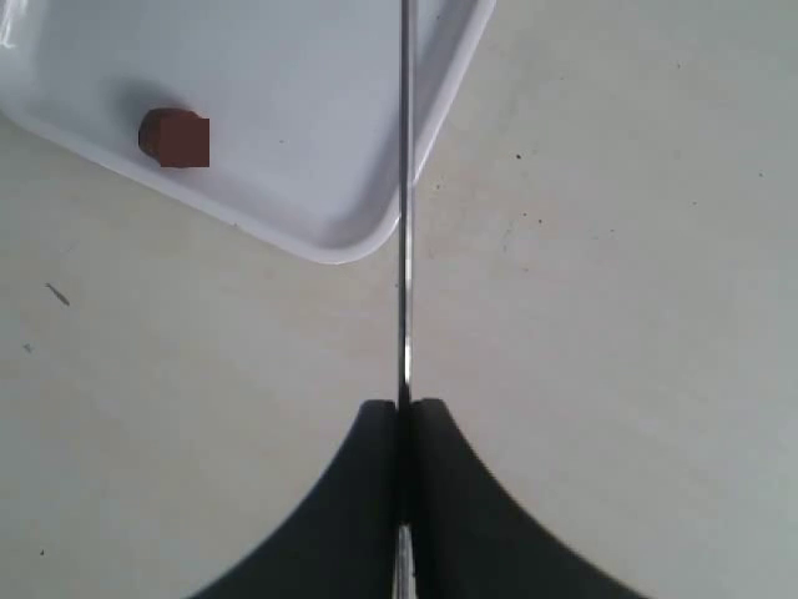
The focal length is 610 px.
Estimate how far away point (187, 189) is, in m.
0.263
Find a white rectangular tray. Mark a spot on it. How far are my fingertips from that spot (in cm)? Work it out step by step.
Where the fingertips would meet: pixel (404, 448), depth ≈ 12.0 cm
White rectangular tray: pixel (292, 80), depth ≈ 25.3 cm
Forward = object depth - fingertip depth = 25.3 - 12.0 = 13.3 cm
Right of the fingertips ≈ -4.4 cm
Down from the fingertips ≈ -11.4 cm
Straight-line distance = √(forward² + right² + down²) = √(13.3² + (-4.4)² + (-11.4)²) = 18.1 cm
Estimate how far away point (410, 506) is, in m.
0.106
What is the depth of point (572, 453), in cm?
26.3
